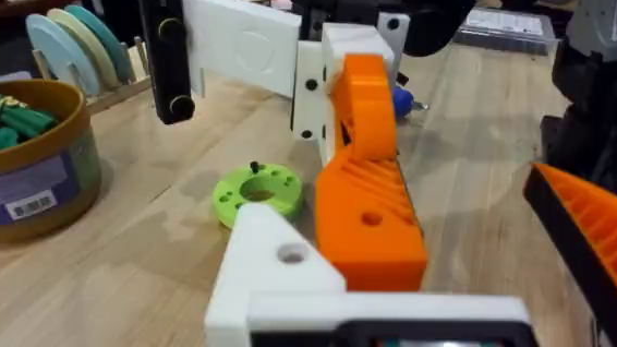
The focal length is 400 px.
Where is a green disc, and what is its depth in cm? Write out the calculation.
Pixel: (268, 187)
Edge pixels: (212, 200), (301, 188)
Size in the image = sqrt((301 - 212)**2 + (200 - 188)**2) = 90 px
Actual size ~ 8.5 cm
Distance = focal length * actual size / size in the image = 400 * 8.5 / 90 = 37.8 cm
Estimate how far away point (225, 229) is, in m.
0.38
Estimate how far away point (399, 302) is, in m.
0.10
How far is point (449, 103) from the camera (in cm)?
60.1
